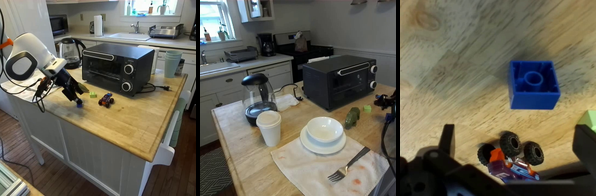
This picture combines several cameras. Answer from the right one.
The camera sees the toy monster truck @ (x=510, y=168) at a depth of twenty-five centimetres.
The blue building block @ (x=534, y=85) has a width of three centimetres.
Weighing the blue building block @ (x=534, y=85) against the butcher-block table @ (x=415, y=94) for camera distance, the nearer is the blue building block.
